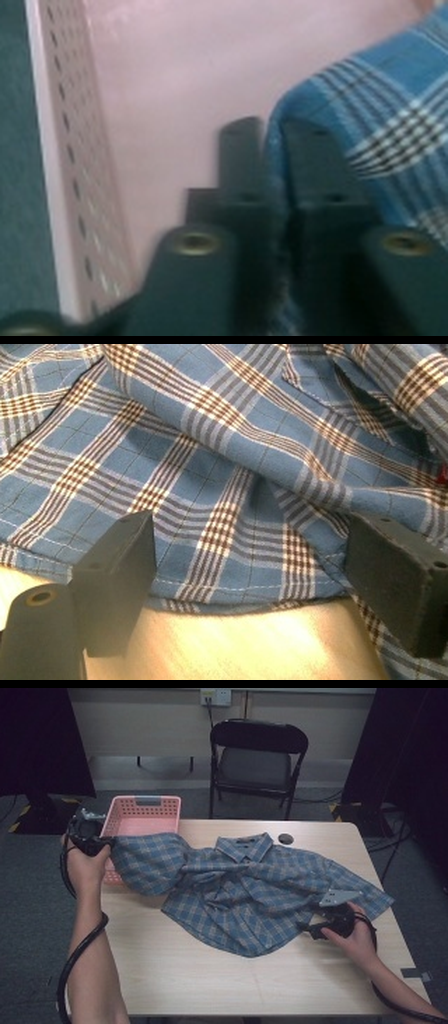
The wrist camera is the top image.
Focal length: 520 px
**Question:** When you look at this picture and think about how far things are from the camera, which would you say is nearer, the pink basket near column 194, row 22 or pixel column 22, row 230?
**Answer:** The pink basket near column 194, row 22

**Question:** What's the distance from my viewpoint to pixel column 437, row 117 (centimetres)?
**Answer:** 13.7 cm

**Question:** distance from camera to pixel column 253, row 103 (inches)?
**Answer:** 11.1 in

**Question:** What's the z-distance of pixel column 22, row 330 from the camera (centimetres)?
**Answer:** 6.2 cm

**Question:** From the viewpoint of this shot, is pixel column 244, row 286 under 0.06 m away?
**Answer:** Nope

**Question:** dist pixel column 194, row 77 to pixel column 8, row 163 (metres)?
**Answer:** 0.888 m

